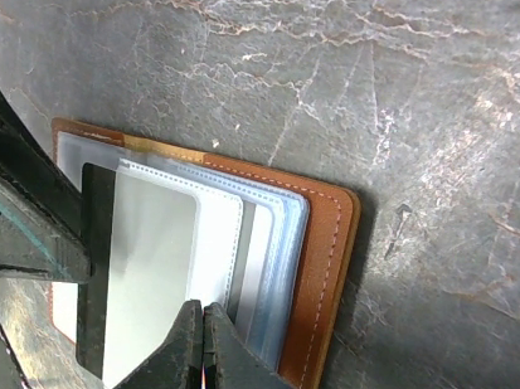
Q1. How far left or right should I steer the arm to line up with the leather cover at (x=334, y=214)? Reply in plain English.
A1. Around 3.3 centimetres to the right.

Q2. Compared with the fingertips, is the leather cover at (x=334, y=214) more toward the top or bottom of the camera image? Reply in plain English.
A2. The leather cover at (x=334, y=214) is nearer the top of the camera image than the fingertips.

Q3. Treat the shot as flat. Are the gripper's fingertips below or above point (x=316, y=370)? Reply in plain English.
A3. The gripper's fingertips appear above point (x=316, y=370) in the shot.

